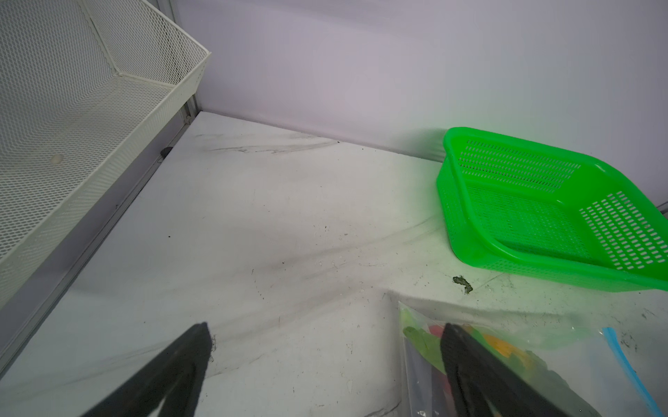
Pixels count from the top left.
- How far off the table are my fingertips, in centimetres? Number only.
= 22.1
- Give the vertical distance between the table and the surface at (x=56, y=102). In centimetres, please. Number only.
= 14.7
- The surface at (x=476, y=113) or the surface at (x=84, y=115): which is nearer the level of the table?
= surface at (x=476, y=113)
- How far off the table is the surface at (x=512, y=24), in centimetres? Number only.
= 24.3
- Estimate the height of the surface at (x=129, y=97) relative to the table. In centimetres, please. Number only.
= 13.0
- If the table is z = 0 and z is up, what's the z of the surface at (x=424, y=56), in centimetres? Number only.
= 17.7
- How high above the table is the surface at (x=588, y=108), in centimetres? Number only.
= 15.9
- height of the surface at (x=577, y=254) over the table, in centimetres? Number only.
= 0.0
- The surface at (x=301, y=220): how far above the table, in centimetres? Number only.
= 0.0
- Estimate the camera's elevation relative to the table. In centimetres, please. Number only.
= 32.5
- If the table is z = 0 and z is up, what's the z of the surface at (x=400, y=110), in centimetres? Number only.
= 7.7
